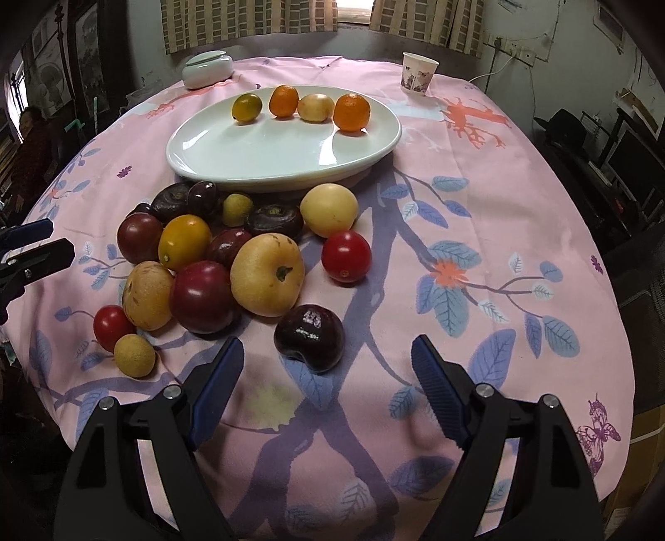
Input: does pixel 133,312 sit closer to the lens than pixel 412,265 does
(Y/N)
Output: Y
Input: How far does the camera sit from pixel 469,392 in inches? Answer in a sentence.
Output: Seen from the camera, pixel 469,392 lies at a depth of 2.8 inches.
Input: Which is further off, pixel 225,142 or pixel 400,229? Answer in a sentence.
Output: Between pixel 400,229 and pixel 225,142, the one that lies farther from the camera is pixel 225,142.
